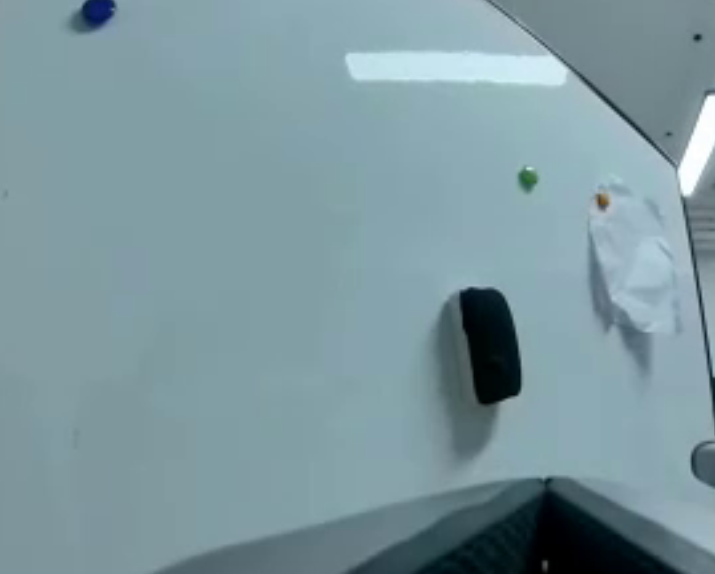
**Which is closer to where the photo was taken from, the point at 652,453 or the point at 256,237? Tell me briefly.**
Closer: the point at 256,237

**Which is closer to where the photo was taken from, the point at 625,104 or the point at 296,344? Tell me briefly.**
Closer: the point at 296,344

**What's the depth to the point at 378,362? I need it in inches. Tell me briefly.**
Looks like 14.2 inches.

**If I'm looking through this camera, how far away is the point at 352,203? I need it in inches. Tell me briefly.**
Its depth is about 15.4 inches.

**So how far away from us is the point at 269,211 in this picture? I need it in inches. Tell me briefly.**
About 14.2 inches from the camera.

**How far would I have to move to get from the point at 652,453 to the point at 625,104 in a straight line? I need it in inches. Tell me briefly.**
135.4 inches

